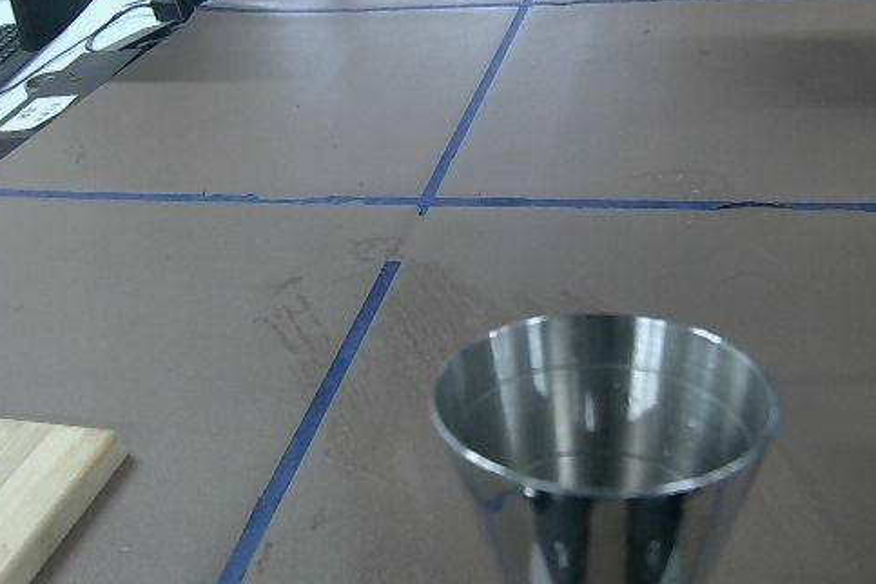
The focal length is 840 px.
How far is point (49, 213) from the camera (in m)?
0.641
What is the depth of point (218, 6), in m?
1.021
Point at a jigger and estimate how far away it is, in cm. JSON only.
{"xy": [586, 525], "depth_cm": 18.4}
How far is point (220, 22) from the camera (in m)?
0.971
